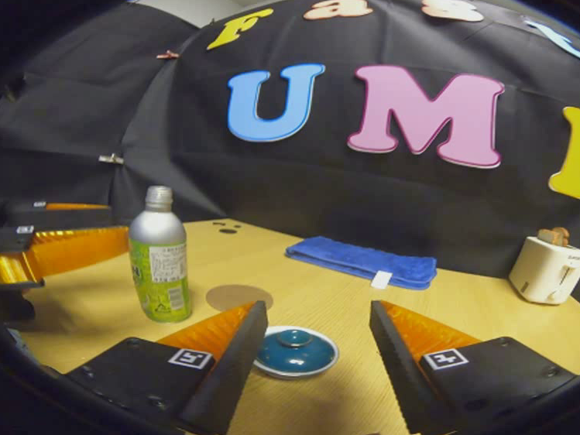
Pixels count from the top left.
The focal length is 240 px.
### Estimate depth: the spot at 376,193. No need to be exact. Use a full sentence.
In camera coordinates, the spot at 376,193 has a depth of 21 inches.

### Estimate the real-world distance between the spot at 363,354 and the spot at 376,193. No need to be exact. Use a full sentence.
The actual distance between the spot at 363,354 and the spot at 376,193 is close to 17 inches.

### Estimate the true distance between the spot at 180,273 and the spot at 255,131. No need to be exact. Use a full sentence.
Taking depth into account, the spot at 180,273 and the spot at 255,131 are 21 inches apart.

